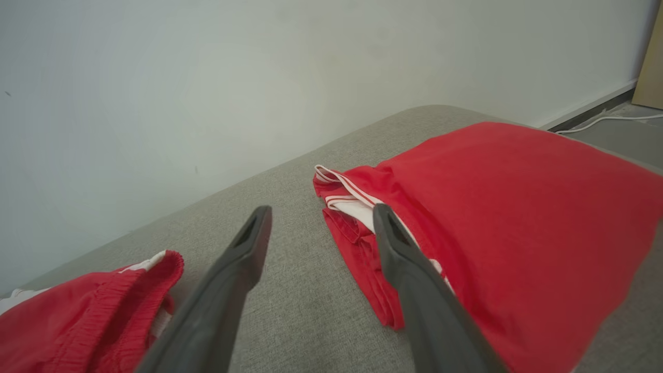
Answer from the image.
I'm wondering how far the pale wall at x=258, y=78 is from the spot at pixel x=352, y=313. (Unit: m)
=> approx 0.379 m
Please compute the straight-line distance between the spot at pixel x=90, y=129 and the spot at pixel x=99, y=92. (Unit: m)
=> Just about 0.060 m.
Depth to the pale wall at x=258, y=78, please. (Unit: m)
=> Its depth is about 0.407 m.
Compare the depth of the spot at pixel x=394, y=135 and the spot at pixel x=323, y=225; which is closer to the camera?
=> The spot at pixel x=323, y=225, it seems.
need distance the spot at pixel x=323, y=225 to the spot at pixel x=454, y=123
(Unit: m)
=> I get 0.222 m.
From the camera, how far is the spot at pixel x=99, y=92 in m?
=> Close to 0.365 m.
Find the distance between the spot at pixel x=480, y=25 and the camera. (Unit: m)
=> Looks like 0.412 m.
